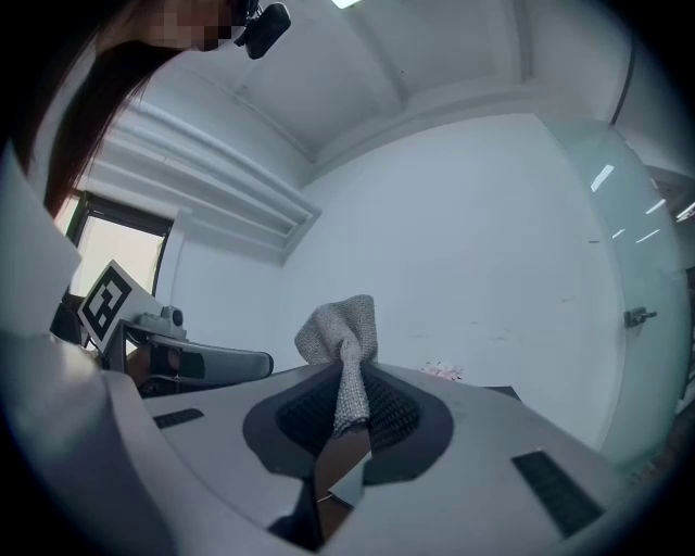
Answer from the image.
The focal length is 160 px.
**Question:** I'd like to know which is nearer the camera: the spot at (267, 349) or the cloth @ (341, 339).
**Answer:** the cloth @ (341, 339)

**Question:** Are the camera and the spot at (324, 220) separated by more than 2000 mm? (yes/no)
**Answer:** no

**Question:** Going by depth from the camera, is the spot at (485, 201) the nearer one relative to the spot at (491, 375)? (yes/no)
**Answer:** no

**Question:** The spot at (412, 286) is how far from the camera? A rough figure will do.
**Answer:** 902 mm

